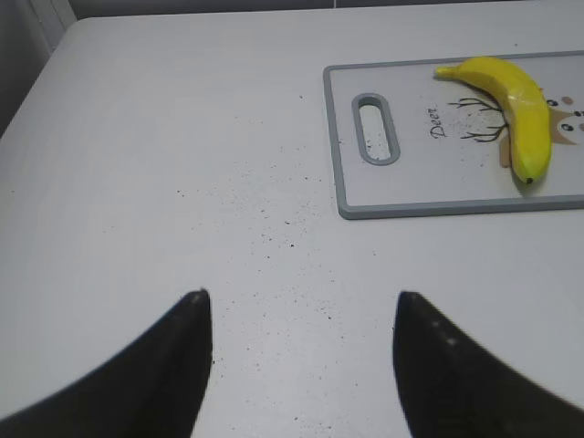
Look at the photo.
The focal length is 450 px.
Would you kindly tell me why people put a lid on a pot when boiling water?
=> A lid keeps the heat in, so the water boils sooner.
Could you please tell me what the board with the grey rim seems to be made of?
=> It seems to be made of plastic.
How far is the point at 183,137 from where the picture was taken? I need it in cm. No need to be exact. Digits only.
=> 48
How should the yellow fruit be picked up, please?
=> Grip it gently around the middle so that it doesn't bruise.
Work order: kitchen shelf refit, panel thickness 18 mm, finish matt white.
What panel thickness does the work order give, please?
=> 18 mm
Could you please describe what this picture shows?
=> A yellow banana lies on a grey-rimmed cutting board with a handle slot, on a pale speckled surface, with two blurry dark gripper fingers at the bottom edge.
